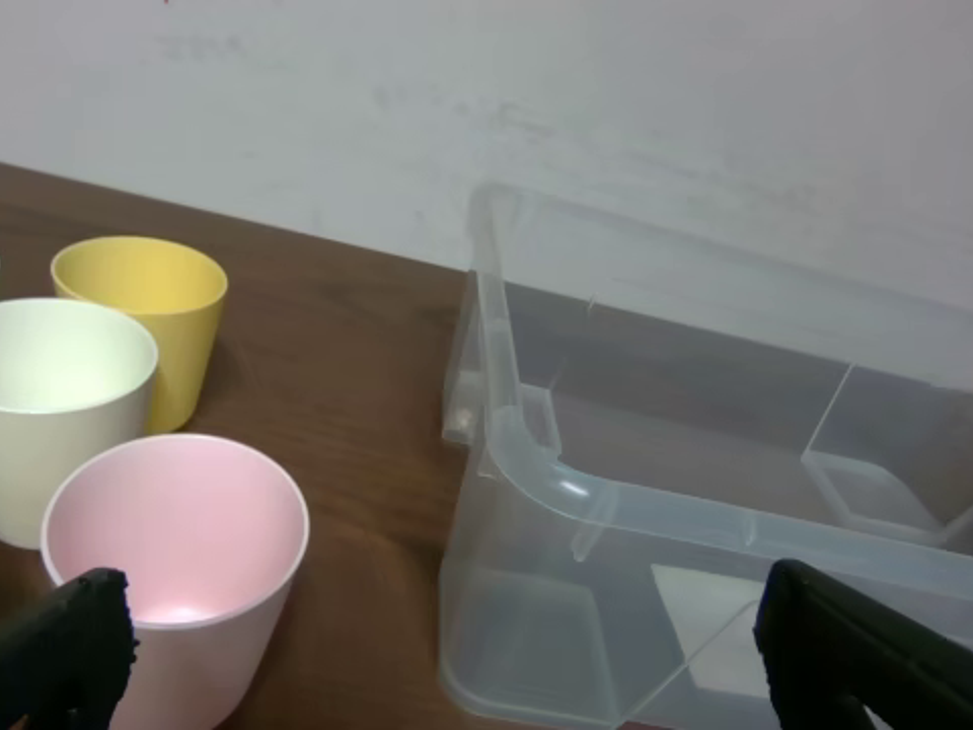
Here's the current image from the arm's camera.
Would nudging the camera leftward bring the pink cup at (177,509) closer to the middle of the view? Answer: Yes.
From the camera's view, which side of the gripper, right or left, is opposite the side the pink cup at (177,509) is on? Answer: Right.
